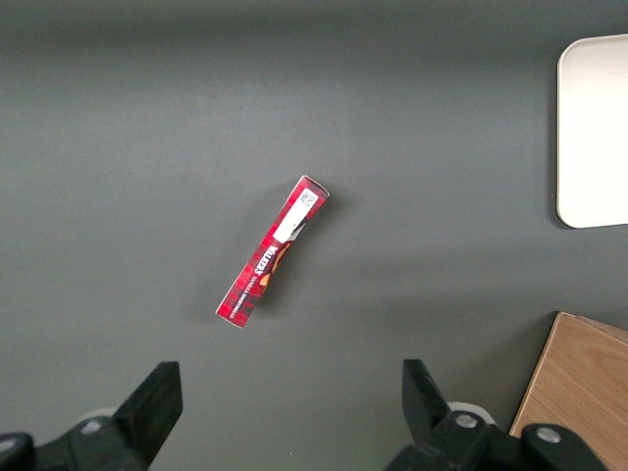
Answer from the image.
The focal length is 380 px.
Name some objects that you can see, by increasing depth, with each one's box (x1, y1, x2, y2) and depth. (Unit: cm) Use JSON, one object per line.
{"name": "brown wooden box", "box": [510, 313, 628, 471], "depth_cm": 50.5}
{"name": "white plastic tray", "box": [557, 34, 628, 228], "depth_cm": 54.1}

